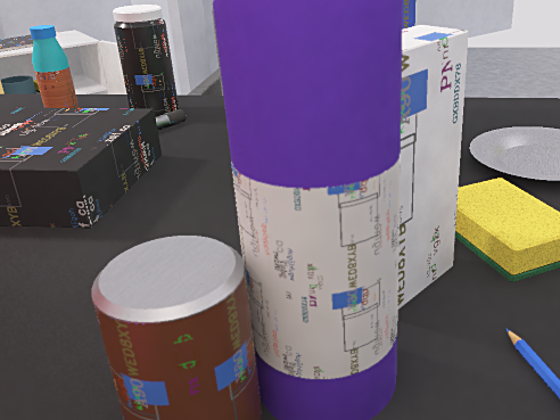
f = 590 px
<question>Depth ordering question: the jar seen at 146,58 in front of the point at 352,73 relative to the camera? Reply YES or NO.</question>
<answer>NO</answer>
<question>How far does the point at 336,141 lie from the point of view of this shot?</question>
<answer>260 mm</answer>
<question>What is the direct line distance between the bottle seen at 51,70 and the jar seen at 146,58?</question>
<answer>122 mm</answer>
<question>depth of the plate seen at 544,154</question>
<answer>657 mm</answer>
<question>is the bottle seen at 51,70 further away than 2000 mm from cam
Reply YES or NO.</question>
<answer>NO</answer>
<question>Compute the norm of the vector from the plate seen at 544,154 to the point at 140,56.</question>
<answer>541 mm</answer>
<question>Find the distance between the point at 66,187 and the camera.</question>
<answer>569 mm</answer>
